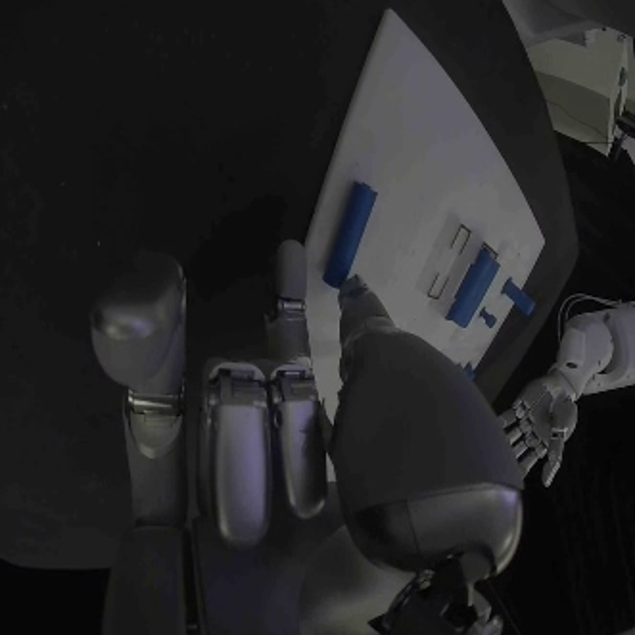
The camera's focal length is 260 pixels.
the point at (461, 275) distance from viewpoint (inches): 8.3
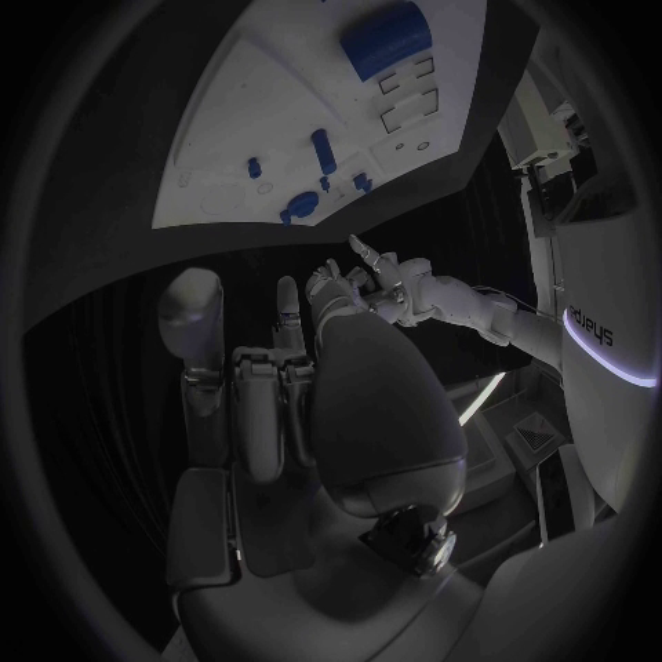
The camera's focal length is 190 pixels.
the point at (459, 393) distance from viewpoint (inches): 88.5
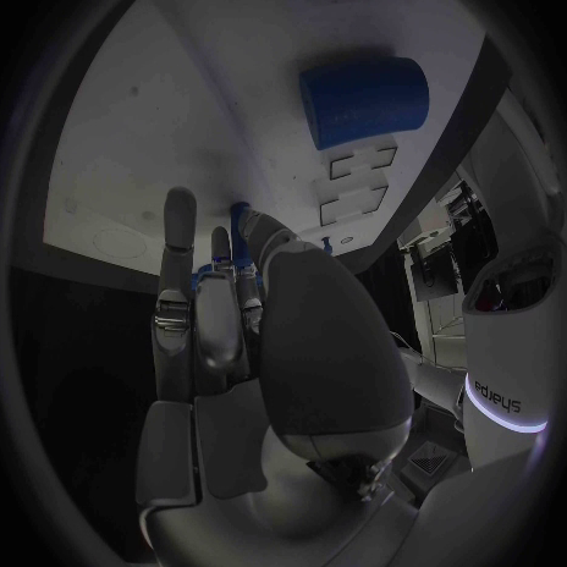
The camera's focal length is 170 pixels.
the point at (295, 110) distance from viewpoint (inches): 2.8
